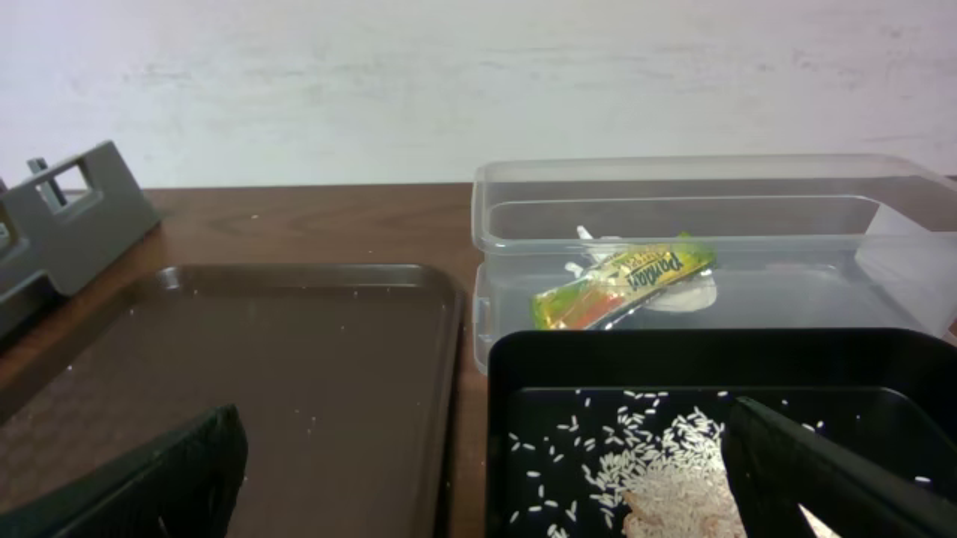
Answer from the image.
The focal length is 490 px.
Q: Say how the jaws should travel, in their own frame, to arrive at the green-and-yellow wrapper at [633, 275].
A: right 11.3 centimetres, down 8.0 centimetres, forward 24.5 centimetres
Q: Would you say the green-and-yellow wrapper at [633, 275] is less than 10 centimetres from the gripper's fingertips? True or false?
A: false
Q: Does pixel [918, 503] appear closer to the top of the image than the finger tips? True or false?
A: false
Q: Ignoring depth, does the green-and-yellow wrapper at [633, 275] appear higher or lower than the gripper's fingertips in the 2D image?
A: higher
